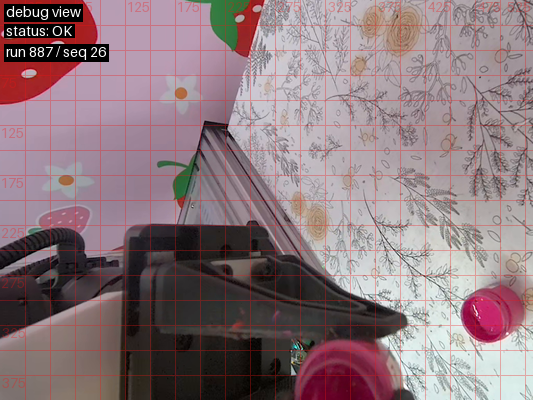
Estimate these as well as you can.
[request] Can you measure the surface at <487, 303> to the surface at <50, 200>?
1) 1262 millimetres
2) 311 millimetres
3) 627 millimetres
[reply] 3
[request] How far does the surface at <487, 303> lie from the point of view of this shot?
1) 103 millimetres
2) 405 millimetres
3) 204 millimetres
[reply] 3
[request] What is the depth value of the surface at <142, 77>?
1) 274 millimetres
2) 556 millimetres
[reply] 2
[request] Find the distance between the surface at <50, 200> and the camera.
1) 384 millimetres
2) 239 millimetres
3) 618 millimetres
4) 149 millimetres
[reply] 3
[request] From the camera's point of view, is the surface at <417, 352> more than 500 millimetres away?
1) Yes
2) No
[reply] 2
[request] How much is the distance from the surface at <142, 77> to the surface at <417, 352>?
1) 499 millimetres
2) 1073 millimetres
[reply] 1
